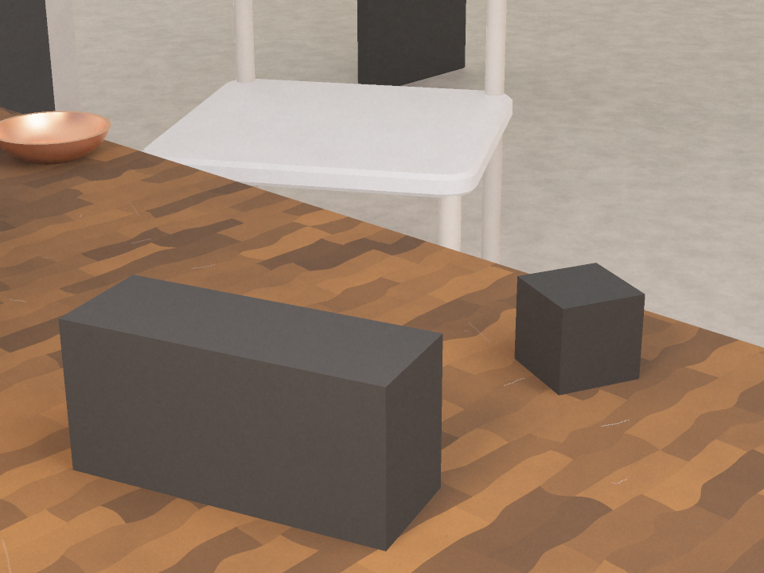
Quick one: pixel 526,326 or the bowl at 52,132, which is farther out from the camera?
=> the bowl at 52,132
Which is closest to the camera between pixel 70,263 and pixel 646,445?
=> pixel 646,445
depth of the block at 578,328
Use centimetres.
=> roughly 60.5 cm
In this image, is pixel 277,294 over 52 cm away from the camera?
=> yes
